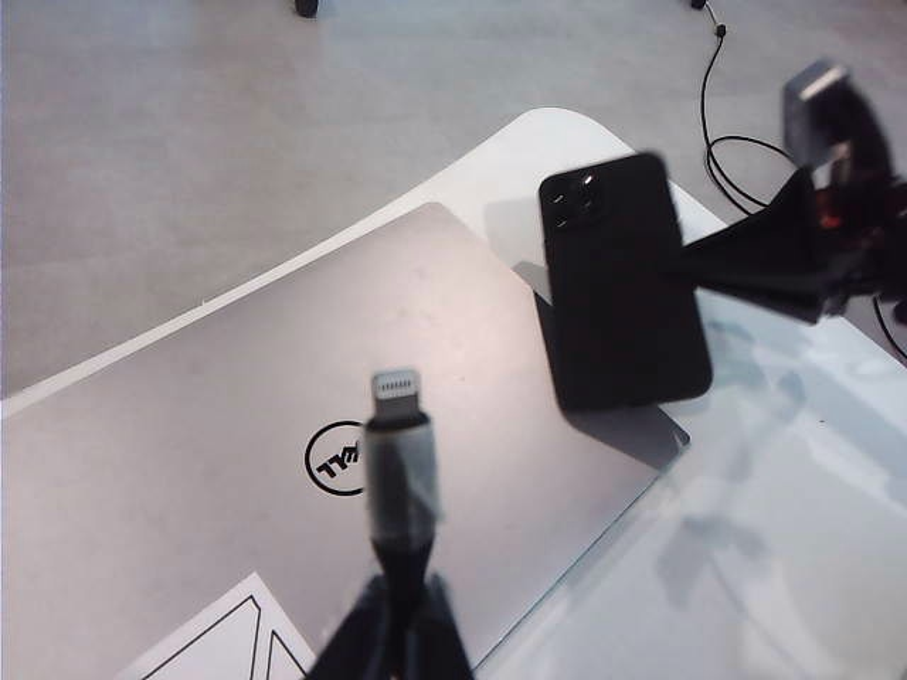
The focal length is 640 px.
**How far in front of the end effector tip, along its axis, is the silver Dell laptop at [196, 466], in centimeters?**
17.5

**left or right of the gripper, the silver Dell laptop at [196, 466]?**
left

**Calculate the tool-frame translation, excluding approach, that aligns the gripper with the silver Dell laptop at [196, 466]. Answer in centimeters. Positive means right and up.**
(-12.1, -12.3)

